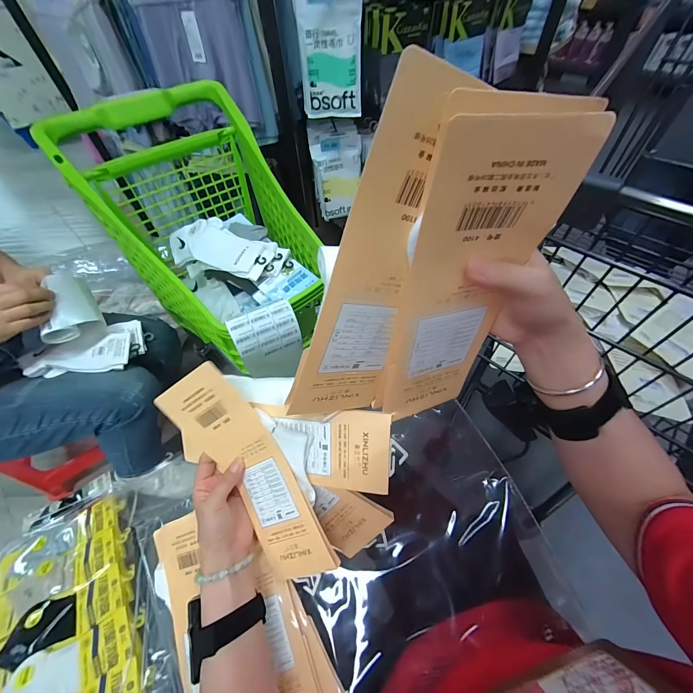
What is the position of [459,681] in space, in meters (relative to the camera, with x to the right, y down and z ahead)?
(0.104, 0.309, 0.281)

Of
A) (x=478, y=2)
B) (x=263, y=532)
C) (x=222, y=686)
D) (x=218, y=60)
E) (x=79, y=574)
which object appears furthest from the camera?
(x=478, y=2)

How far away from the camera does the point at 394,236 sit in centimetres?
18.0

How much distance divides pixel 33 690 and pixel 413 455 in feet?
2.589

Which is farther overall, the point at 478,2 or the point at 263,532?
the point at 478,2

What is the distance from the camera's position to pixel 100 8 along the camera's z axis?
0.749m

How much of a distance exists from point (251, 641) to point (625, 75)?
116.6 cm

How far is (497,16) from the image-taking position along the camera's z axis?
0.866 metres

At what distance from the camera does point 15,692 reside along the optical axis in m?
0.524

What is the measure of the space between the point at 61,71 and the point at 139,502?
135.9 cm

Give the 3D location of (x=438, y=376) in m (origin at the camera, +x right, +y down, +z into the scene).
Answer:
(0.089, 0.029, 0.295)

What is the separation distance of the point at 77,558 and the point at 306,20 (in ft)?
4.333

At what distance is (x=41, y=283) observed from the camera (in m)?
0.547

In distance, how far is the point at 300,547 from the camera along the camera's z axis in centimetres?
33.0

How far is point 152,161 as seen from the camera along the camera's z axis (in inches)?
25.18

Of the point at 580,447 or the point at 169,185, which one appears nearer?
the point at 580,447

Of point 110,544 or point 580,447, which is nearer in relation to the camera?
point 580,447

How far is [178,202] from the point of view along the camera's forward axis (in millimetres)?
705

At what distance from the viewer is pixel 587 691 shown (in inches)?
7.67

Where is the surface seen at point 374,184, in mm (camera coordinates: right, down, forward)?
(14, -83, 157)

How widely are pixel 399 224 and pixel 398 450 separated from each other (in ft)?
0.770

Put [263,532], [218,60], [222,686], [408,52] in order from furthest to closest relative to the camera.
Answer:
[218,60]
[263,532]
[222,686]
[408,52]

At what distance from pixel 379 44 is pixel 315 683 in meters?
1.203
